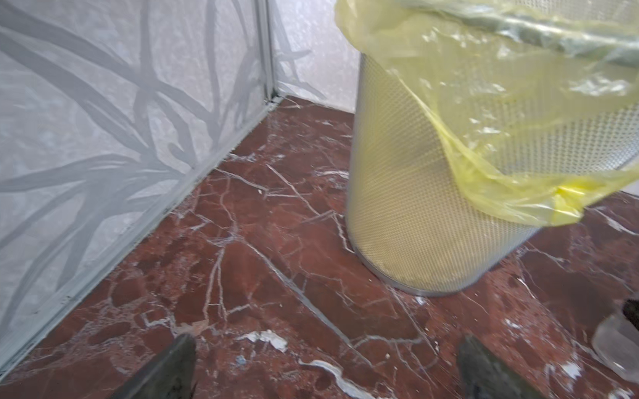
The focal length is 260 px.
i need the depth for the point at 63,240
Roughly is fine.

Around 35 centimeters.

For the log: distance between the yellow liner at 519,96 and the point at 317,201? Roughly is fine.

Around 31 centimeters.

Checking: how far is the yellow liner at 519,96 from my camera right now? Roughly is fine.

Around 12 centimeters.

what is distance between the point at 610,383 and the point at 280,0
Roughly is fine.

Around 74 centimeters.

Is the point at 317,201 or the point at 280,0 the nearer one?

The point at 317,201.

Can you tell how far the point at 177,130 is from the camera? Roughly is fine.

Around 46 centimeters.

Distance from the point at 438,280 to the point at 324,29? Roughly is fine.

Around 50 centimeters.

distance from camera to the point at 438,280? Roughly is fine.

Around 29 centimeters.

